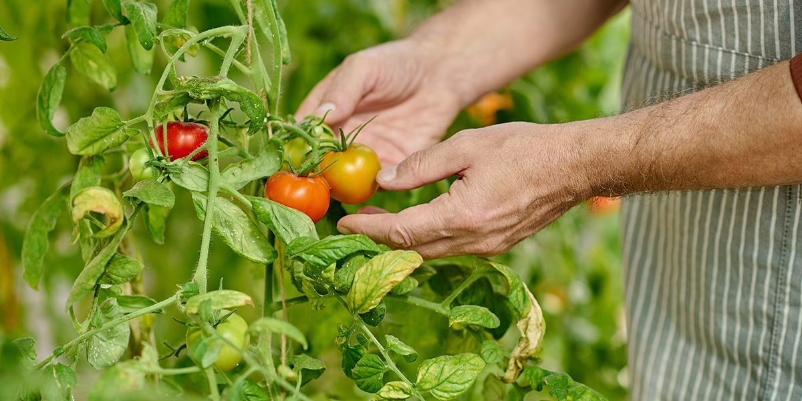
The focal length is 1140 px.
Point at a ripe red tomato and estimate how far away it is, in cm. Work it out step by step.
Pixel: (299, 193)
Opposite edges: (267, 182), (328, 203)
Span in pixels = √((328 - 267)² + (203 - 182)²) = 65 px
Real span ≈ 4.8 cm
Distance from the camera = focal length · real span / span in pixels = 1140 · 4.8 / 65 = 84.2 cm
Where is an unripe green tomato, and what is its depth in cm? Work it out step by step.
Pixel: (229, 333)
Opposite edges: (187, 340), (248, 341)
Span in pixels = √((248 - 187)² + (341 - 340)²) = 61 px
Real span ≈ 4.0 cm
Distance from the camera = focal length · real span / span in pixels = 1140 · 4.0 / 61 = 74.8 cm
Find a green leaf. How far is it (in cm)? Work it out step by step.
Pixel: (41, 234)
Opposite edges: (25, 281), (65, 184)
Span in pixels = √((65 - 25)² + (281 - 184)²) = 105 px
Real span ≈ 8.4 cm
Distance from the camera = focal length · real span / span in pixels = 1140 · 8.4 / 105 = 91.2 cm
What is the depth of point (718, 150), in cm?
86.4
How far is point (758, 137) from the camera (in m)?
0.84
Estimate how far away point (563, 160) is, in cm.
90.5
